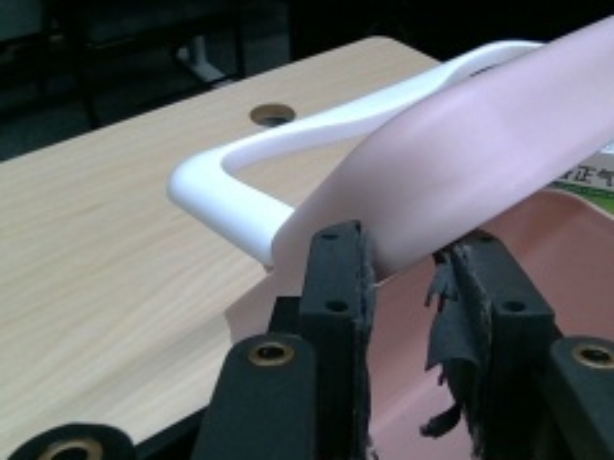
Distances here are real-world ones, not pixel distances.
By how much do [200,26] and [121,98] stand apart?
0.61m

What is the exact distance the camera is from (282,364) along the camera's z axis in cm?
6.8

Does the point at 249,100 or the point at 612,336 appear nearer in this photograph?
the point at 612,336

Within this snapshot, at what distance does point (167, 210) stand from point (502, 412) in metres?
0.44

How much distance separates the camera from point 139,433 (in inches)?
13.32

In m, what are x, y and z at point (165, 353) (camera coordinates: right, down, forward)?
(-0.094, 0.083, 0.380)

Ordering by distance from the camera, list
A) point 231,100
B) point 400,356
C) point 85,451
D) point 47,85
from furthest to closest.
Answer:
point 47,85 > point 231,100 > point 400,356 > point 85,451

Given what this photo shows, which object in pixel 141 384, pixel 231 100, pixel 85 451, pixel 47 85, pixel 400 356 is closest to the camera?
pixel 85 451

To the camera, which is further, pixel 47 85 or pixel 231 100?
pixel 47 85

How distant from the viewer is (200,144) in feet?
1.86

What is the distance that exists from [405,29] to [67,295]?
3.740 feet

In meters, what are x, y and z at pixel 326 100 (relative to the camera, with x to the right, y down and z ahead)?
(0.023, -0.147, 0.636)

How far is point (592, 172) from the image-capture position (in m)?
0.41

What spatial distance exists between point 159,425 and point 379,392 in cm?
13.5

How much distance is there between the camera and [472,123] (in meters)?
0.10

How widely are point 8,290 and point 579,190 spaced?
17.37 inches

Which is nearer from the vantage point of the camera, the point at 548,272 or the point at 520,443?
the point at 520,443

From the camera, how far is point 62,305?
41.3 centimetres

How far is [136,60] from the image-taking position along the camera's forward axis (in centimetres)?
208.9

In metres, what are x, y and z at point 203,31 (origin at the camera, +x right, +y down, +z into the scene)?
(-0.252, -0.490, 1.410)

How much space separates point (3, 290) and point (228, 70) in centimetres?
171.4

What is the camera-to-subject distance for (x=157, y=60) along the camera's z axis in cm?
209.7

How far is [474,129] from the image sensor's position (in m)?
0.10
